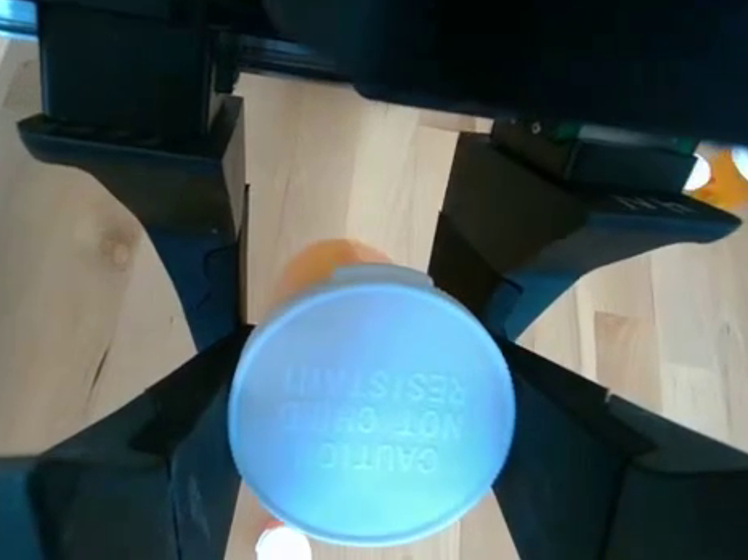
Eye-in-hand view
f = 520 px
In the real world, how wide is the white cap at (371, 408) in centimetres? Roughly is fine. Digits only. -> 5
What's the distance to the white cap at (371, 408) from the camera position in centimetres? Roughly is fine. Digits only. -> 9
